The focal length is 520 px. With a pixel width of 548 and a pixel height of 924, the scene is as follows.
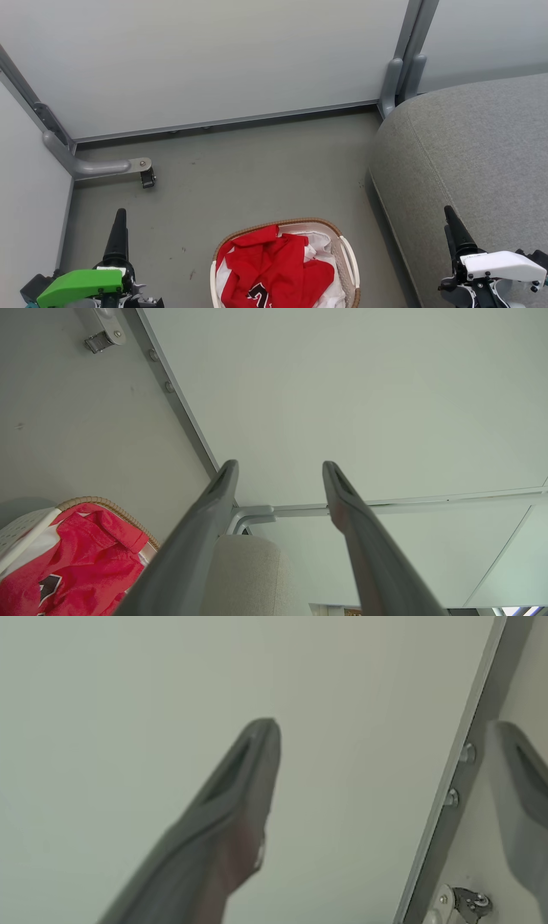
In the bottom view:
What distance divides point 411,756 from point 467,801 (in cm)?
18.8

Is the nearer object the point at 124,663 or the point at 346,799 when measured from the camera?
the point at 124,663

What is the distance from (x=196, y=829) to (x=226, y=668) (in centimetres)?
67.3

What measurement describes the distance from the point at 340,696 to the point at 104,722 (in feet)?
1.123

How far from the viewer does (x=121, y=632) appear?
0.701 metres

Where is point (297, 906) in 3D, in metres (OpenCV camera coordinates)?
(0.050, 0.269, 1.032)

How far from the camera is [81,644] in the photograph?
706 mm

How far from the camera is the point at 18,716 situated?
751 mm

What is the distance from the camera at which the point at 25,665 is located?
2.343ft

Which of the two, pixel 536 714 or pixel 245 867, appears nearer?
pixel 245 867

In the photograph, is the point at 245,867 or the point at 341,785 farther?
the point at 341,785

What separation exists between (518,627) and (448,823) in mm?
422

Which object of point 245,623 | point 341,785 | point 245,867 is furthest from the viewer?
point 341,785

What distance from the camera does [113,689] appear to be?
74.6 centimetres

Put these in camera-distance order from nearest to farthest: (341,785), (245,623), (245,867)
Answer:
1. (245,867)
2. (245,623)
3. (341,785)

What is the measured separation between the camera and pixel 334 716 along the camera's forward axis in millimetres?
794

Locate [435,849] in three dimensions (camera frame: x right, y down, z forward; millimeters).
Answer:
(343, 170, 1056)

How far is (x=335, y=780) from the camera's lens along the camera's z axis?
0.863 meters

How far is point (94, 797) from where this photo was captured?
843 mm

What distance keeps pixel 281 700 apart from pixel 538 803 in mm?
702

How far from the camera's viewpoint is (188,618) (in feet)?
2.282

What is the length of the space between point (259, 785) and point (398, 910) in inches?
41.22

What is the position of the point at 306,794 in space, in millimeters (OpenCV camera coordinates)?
(58, 40, 874)
